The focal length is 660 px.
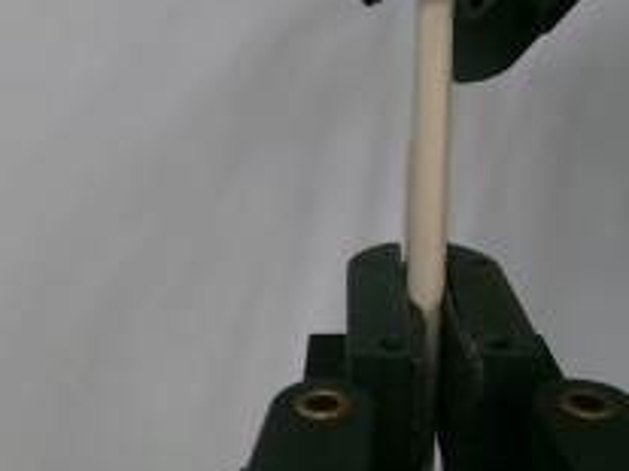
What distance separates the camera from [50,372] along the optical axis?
0.226 m

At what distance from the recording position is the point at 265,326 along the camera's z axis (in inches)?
9.12

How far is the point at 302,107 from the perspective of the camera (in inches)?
11.55

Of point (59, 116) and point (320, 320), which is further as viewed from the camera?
point (59, 116)

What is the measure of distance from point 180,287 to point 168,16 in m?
0.157

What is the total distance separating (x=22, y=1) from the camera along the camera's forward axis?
1.131 ft

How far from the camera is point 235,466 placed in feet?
0.670

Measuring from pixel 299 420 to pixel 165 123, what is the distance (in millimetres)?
241

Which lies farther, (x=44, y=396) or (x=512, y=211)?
(x=512, y=211)

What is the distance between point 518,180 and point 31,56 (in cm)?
23.1

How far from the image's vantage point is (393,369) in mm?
77

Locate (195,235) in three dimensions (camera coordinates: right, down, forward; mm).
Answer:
(-45, 0, 256)

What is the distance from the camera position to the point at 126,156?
0.281m

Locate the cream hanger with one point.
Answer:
(429,156)

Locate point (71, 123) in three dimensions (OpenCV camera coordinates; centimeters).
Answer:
(-10.5, -4.8, 29.4)

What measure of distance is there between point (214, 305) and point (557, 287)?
0.124 m

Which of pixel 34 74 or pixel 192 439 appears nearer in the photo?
pixel 192 439

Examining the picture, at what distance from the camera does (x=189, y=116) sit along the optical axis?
0.959 feet
